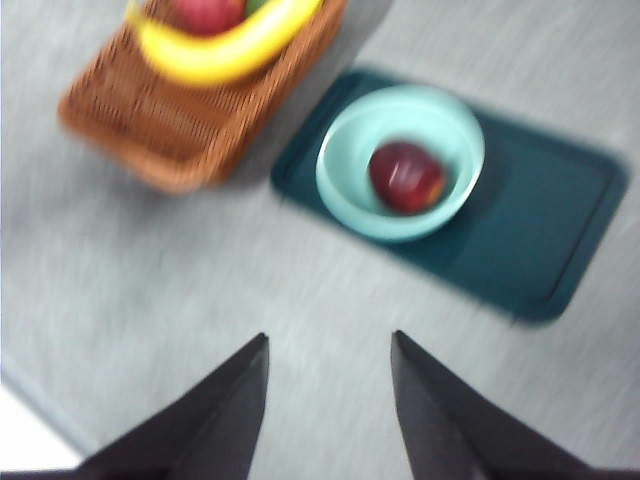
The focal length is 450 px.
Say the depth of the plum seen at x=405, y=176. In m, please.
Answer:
About 0.337 m
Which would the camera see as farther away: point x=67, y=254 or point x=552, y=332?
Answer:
Point x=67, y=254
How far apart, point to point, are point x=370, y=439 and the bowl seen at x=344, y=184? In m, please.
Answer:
About 0.192 m
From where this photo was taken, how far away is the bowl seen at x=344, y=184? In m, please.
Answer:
About 0.364 m
